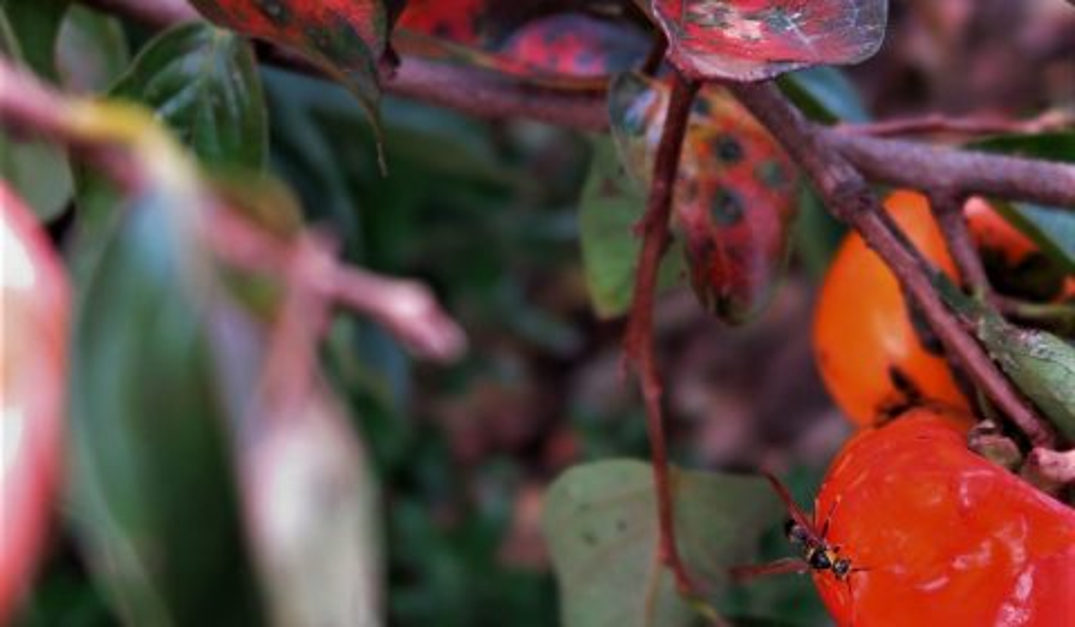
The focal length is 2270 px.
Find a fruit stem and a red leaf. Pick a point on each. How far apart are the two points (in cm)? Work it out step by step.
Fruit stem: at (646, 316), depth ≈ 47.0 cm
Red leaf: at (717, 191), depth ≈ 48.8 cm
Difference in the image plane ≈ 3.2 cm
Depth difference = 48.8 - 47.0 = 1.8 cm
Distance = √(difference in the image plane² + depth difference²) = √(3.2² + 1.8²) = 3.7 cm
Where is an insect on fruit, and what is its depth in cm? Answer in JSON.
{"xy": [805, 543], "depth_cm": 42.5}
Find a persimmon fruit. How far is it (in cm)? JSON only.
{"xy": [892, 330], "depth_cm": 48.6}
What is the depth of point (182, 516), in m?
0.314
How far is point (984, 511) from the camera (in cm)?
39.8
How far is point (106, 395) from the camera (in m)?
0.312
